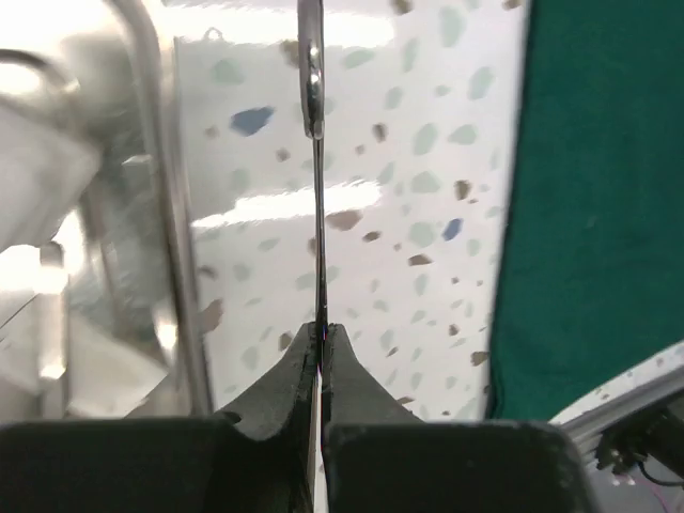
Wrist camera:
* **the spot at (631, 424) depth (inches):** 21.1
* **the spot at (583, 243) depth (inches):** 13.2
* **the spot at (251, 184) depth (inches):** 7.9
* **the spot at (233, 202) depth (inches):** 7.9
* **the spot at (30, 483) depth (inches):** 1.2
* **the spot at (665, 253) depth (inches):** 16.0
